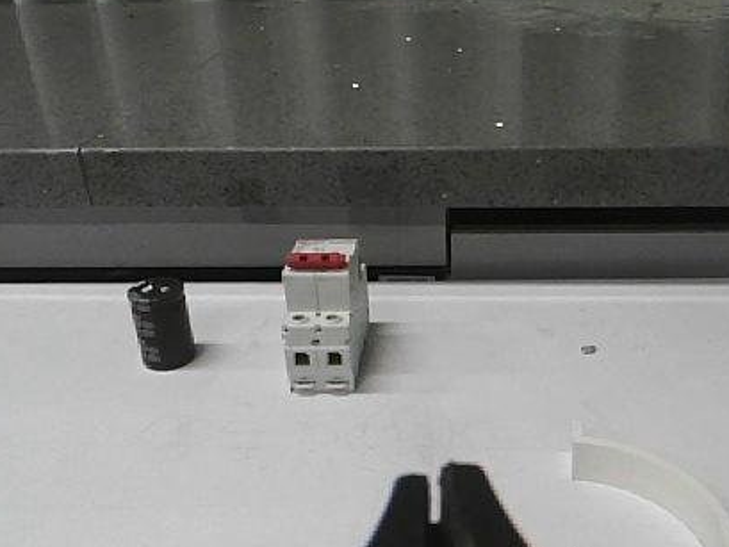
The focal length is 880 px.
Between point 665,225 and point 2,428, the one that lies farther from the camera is point 665,225.
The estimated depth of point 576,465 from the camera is 393 mm.
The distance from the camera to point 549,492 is 389 mm.
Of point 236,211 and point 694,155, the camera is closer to point 694,155.
